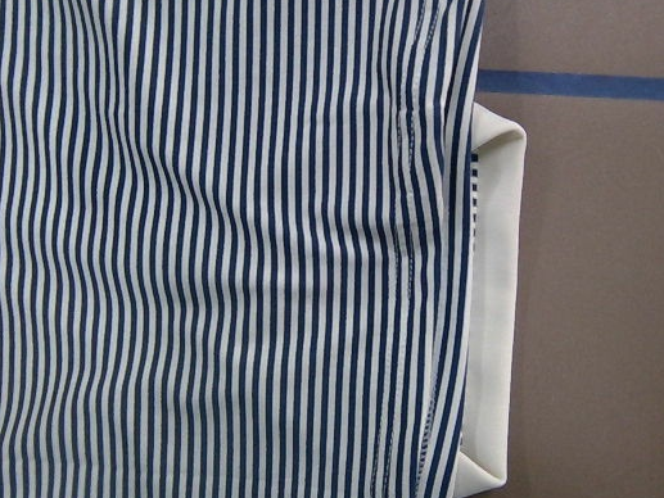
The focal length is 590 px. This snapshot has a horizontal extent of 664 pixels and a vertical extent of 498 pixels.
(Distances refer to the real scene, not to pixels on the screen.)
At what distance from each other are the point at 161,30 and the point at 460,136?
0.468 feet

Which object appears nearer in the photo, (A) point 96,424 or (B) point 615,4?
(B) point 615,4

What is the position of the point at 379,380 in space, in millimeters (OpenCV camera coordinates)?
(21, 59, 267)

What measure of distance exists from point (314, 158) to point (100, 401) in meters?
0.151

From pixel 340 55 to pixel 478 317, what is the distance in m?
0.131

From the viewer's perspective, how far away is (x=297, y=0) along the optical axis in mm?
265

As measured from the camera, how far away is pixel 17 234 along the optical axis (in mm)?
279

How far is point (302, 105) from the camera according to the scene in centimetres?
26.5

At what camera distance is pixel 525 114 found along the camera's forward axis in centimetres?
26.2

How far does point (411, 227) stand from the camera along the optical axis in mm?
259

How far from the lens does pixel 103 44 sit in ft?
0.876

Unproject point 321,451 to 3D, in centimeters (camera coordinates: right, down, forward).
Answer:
(-0.5, 9.2, 27.0)

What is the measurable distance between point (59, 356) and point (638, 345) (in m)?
0.265

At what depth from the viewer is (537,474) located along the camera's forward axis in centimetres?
26.8

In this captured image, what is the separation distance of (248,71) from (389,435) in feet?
0.578

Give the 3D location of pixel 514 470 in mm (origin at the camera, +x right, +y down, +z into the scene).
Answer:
(82, 100, 269)

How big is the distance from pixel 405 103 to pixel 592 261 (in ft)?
0.355

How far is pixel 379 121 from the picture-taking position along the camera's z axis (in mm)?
259

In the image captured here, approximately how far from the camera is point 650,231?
0.260 meters

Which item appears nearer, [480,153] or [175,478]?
[480,153]

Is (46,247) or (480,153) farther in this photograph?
(46,247)
